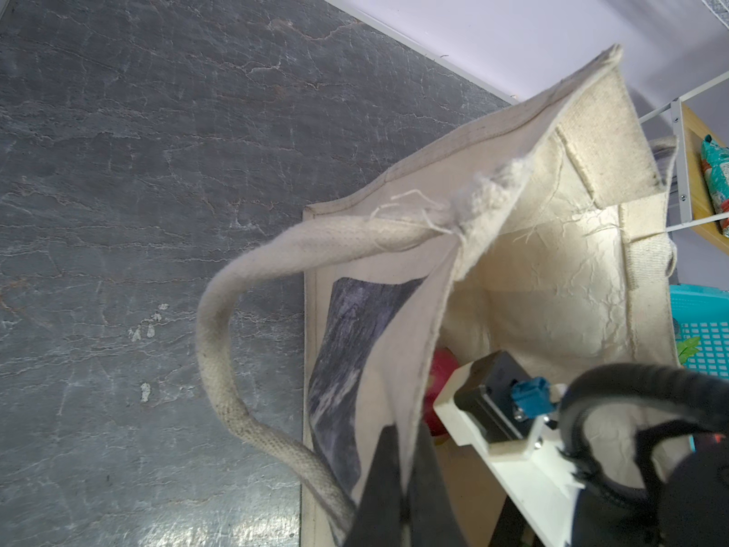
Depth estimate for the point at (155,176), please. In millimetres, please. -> 318
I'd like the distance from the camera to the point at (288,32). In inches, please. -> 15.6
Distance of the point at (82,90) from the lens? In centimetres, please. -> 31.1
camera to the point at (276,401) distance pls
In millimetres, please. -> 317
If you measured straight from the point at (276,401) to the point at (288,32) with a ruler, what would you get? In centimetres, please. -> 40.8
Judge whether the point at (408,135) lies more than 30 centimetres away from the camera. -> Yes
